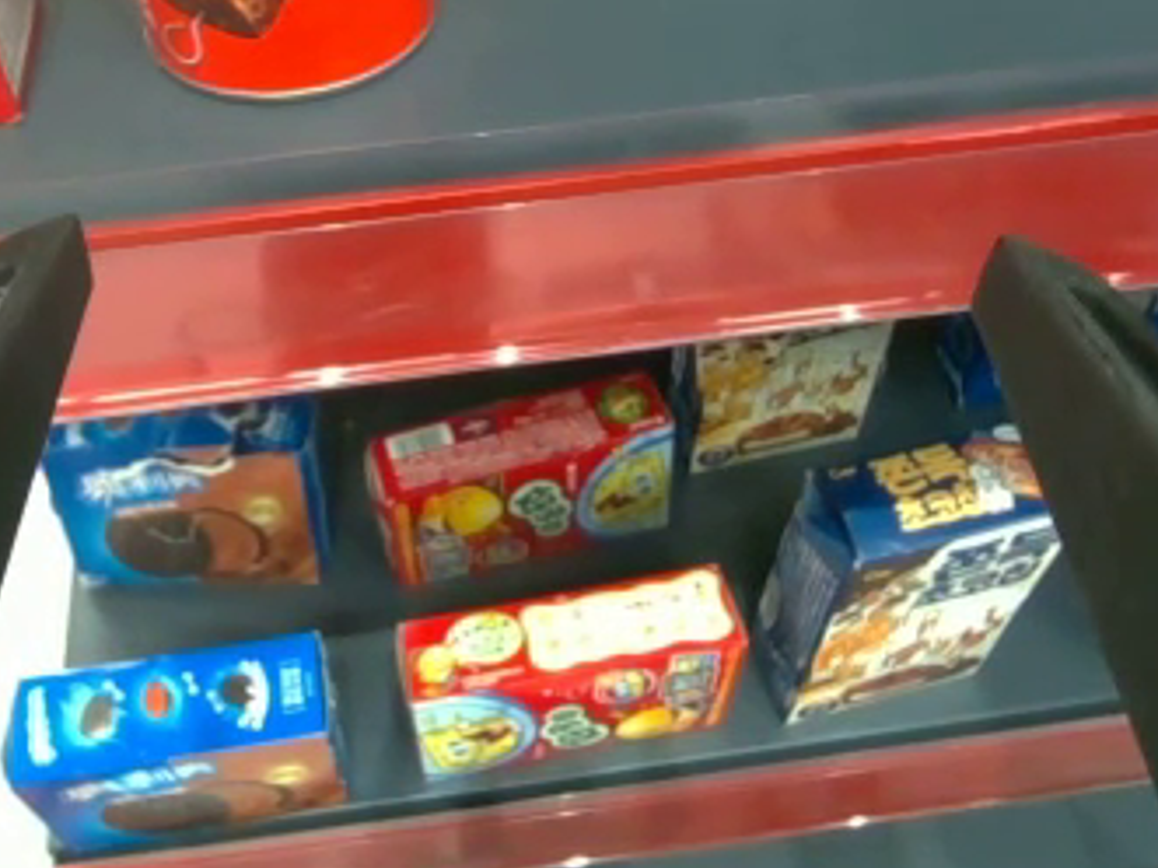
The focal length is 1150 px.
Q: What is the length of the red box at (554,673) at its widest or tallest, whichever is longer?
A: 14 centimetres
